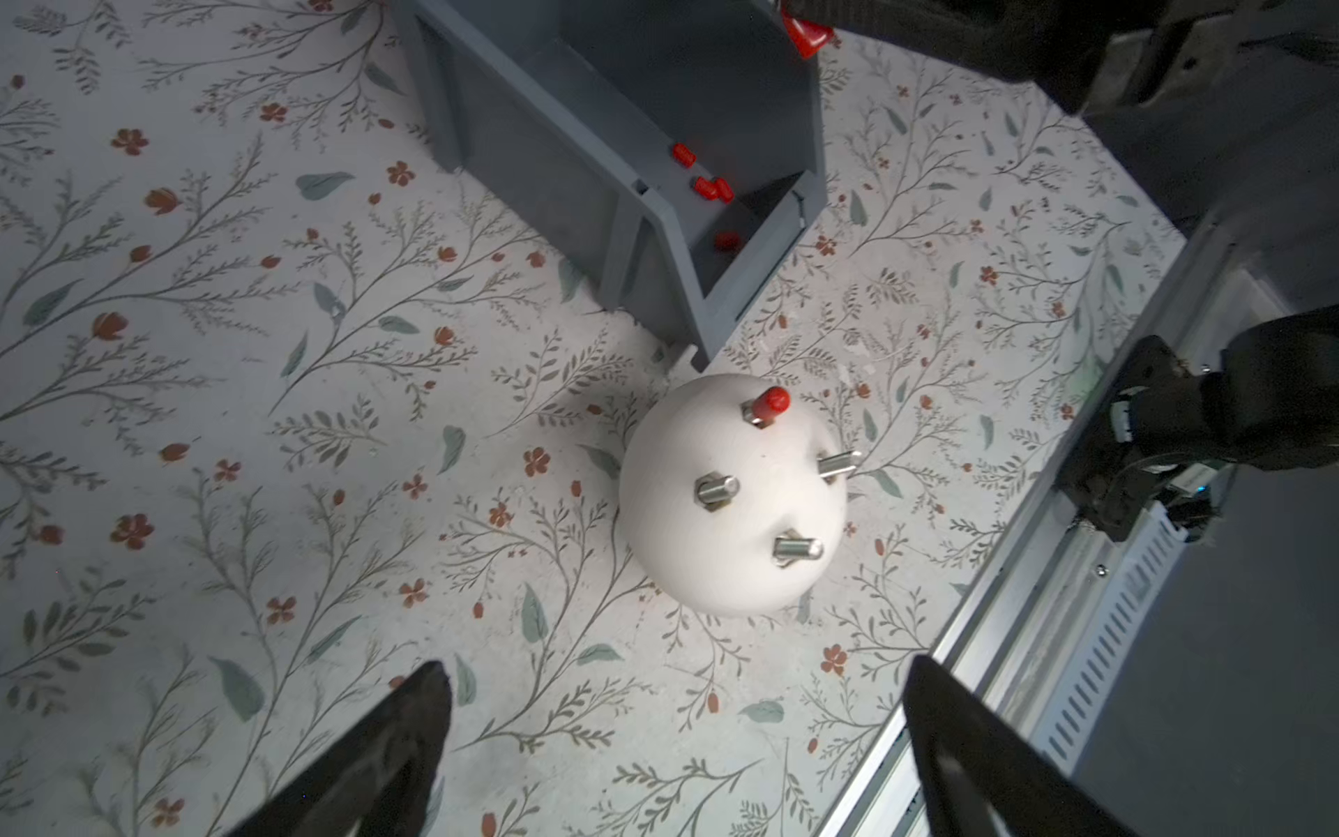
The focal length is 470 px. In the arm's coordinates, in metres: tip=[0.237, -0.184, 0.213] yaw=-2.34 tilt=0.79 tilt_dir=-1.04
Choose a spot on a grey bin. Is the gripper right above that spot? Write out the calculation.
Grey bin: at (676, 74)
Spot straight below the gripper: (585, 604)
Error right in the picture ≈ 0.043 m
Error up in the picture ≈ 0.327 m
Picture right, in the arm's axes = (cos(yaw), sin(yaw)) = (cos(-2.34), sin(-2.34)) = (-0.696, -0.718)
Picture up, in the arm's axes = (-sin(yaw), cos(yaw)) = (0.718, -0.696)
Move = error right × picture right + error up × picture up = 0.043 × (-0.696, -0.718) + 0.327 × (0.718, -0.696) = (0.205, -0.258) m
Goal = tip + move = (0.237, -0.184) + (0.205, -0.258) = (0.442, -0.442) m
Length of the move = √(0.205² + (-0.258)²) = 0.330 m
Lined up (within 0.02 m)? 0.330 ≥ 0.02, so no
